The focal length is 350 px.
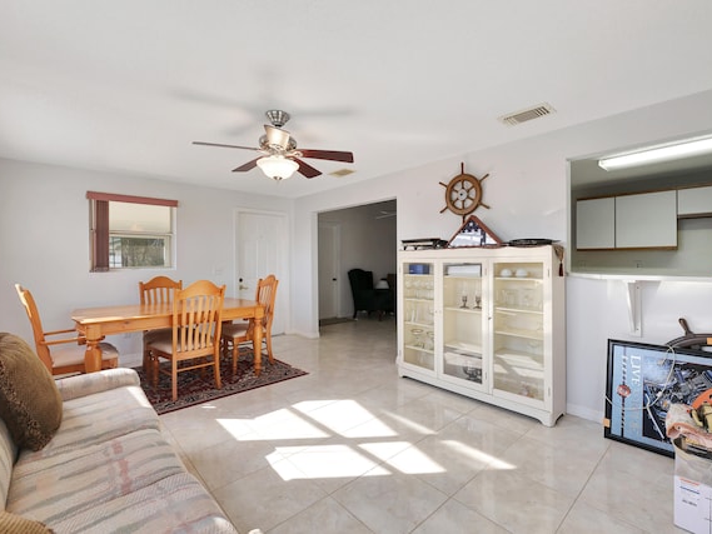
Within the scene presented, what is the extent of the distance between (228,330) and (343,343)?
71.7 inches

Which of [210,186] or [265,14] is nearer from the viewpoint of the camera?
[265,14]

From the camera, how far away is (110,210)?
13.7 feet

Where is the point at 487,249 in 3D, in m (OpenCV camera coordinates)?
(1.12, -0.15, 2.90)

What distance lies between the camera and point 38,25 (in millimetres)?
1592

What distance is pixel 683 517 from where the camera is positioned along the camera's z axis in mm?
1542

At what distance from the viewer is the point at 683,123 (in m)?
2.17

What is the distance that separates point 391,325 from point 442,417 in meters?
3.75

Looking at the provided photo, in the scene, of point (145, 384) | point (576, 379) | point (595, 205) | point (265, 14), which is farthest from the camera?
point (595, 205)

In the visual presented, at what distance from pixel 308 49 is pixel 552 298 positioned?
2299 millimetres

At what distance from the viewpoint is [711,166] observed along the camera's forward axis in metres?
3.42

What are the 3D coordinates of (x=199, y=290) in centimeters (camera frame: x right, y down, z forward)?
(-136, 21, 309)

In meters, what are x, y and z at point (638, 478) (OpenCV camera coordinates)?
(1.60, 1.19, 1.91)

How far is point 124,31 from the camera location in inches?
64.4

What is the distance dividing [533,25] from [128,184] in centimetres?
440

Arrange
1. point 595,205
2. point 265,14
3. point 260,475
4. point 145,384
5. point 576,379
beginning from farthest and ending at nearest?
point 595,205 → point 145,384 → point 576,379 → point 260,475 → point 265,14

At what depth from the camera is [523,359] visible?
9.29ft

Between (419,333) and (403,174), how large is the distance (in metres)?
1.79

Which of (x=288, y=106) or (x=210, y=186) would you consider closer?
(x=288, y=106)

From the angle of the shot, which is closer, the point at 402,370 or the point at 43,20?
the point at 43,20

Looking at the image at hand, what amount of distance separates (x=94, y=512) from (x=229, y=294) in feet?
13.4

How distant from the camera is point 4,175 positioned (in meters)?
3.56

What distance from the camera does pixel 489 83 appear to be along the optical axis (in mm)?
2049
